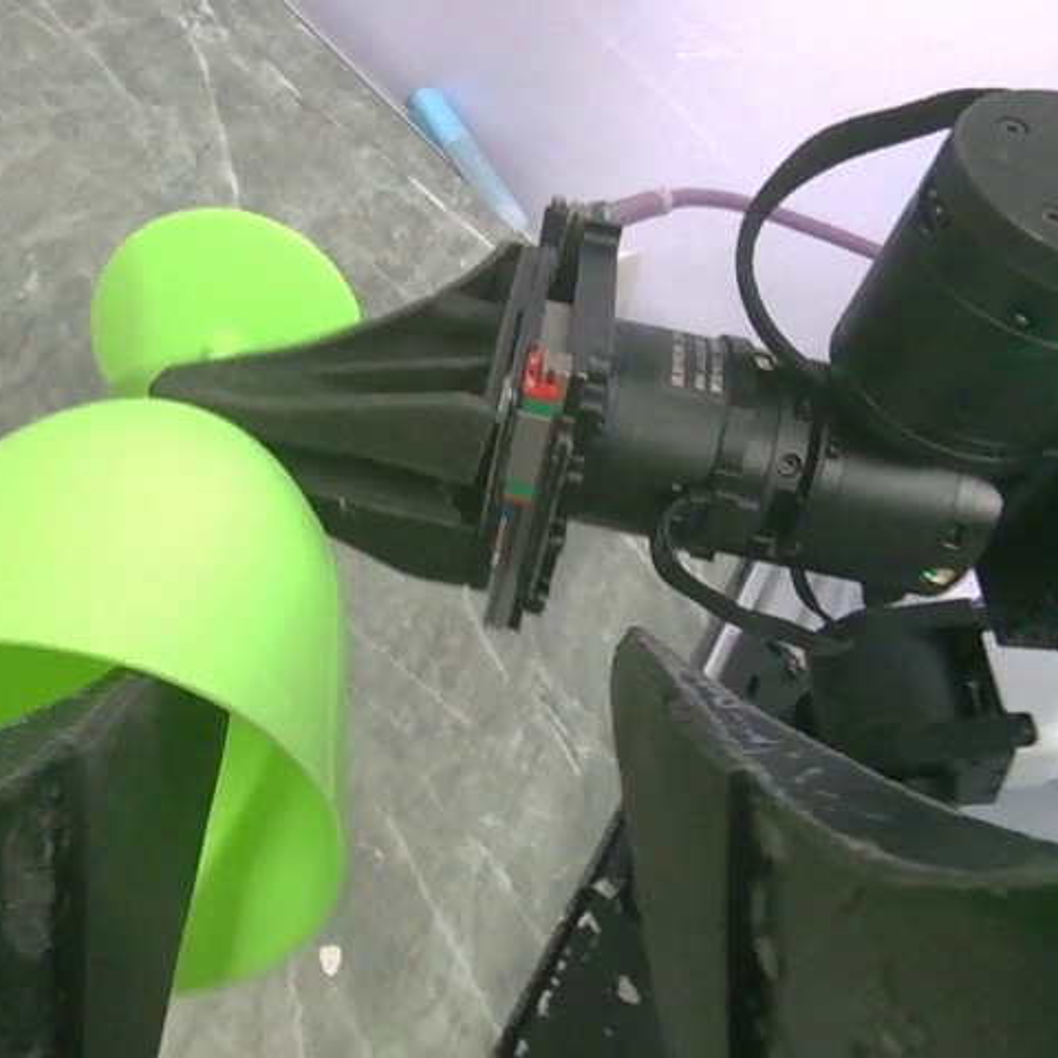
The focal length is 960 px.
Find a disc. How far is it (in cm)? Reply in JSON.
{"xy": [217, 285], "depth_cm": 24.3}
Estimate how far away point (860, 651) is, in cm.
38.6
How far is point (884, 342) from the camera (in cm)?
20.6
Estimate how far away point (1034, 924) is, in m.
0.045
